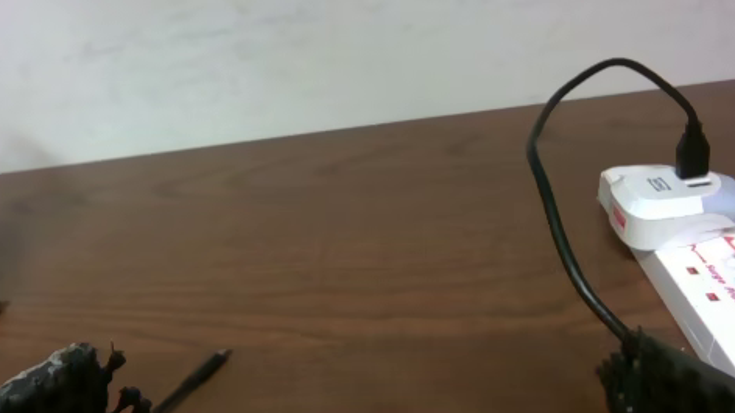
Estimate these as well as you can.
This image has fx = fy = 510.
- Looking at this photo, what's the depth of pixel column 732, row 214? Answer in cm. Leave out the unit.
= 30.9
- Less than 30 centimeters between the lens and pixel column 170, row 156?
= No
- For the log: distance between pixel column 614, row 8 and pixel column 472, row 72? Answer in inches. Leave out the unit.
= 6.2
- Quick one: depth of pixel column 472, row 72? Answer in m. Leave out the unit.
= 0.576
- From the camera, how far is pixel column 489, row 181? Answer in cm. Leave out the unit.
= 46.1
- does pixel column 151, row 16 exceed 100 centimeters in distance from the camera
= No
